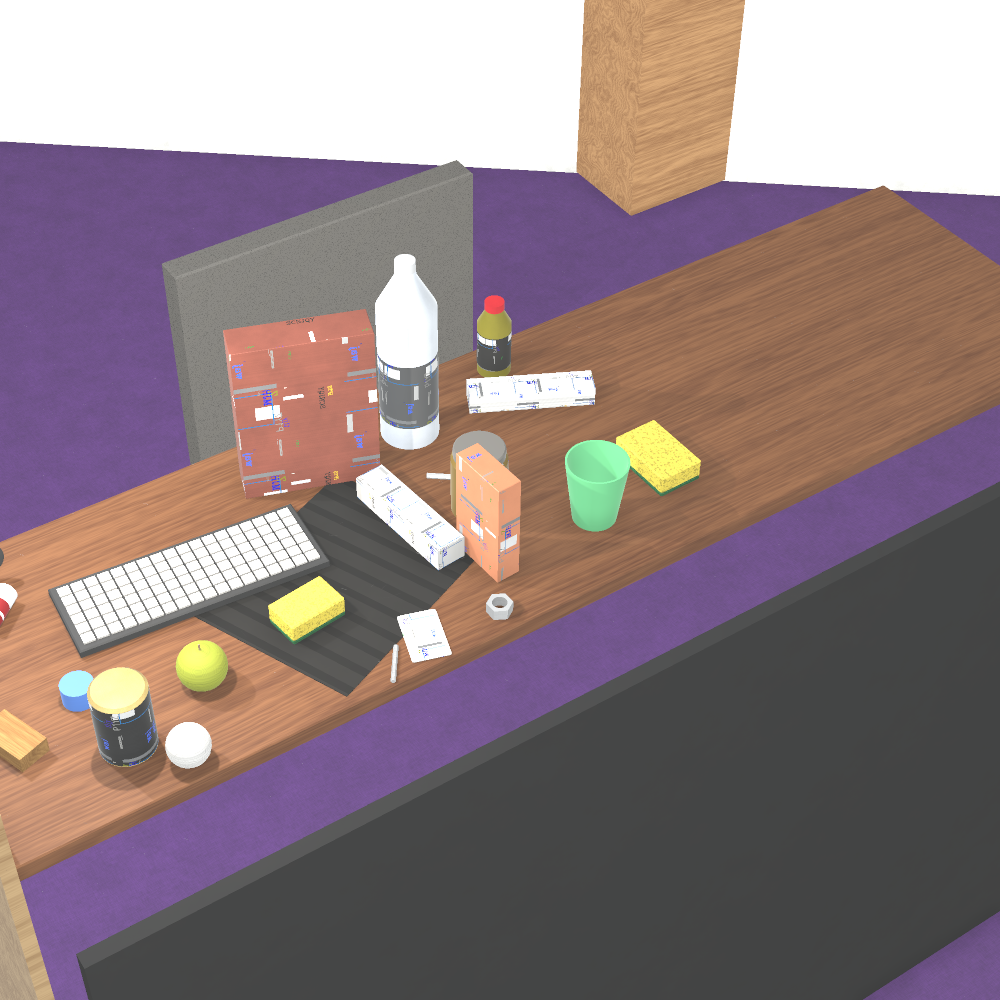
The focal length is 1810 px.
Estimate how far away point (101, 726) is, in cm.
219.0
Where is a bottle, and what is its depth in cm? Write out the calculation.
Location: (407, 358)
Edge pixels: (377, 352), (437, 351)
Size in pixels = sqrt((437 - 377)^2 + (352 - 351)^2) = 60 px
Physical size: about 8.5 cm
Depth = focal length * physical size / size in pixels = 1810 * 8.5 / 60 = 256.4 cm
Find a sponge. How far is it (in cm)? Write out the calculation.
Location: (659, 458)
Edge pixels: (629, 431), (686, 483)
Size in pixels = sqrt((686 - 629)^2 + (483 - 431)^2) = 77 px
Physical size: about 11.7 cm
Depth = focal length * physical size / size in pixels = 1810 * 11.7 / 77 = 275.0 cm
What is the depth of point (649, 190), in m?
4.734
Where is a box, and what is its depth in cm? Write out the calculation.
Location: (410, 517)
Edge pixels: (396, 532), (423, 501)
Size in pixels = sqrt((423 - 396)^2 + (532 - 501)^2) = 41 px
Physical size: about 5.7 cm
Depth = focal length * physical size / size in pixels = 1810 * 5.7 / 41 = 251.6 cm
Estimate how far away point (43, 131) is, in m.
4.953
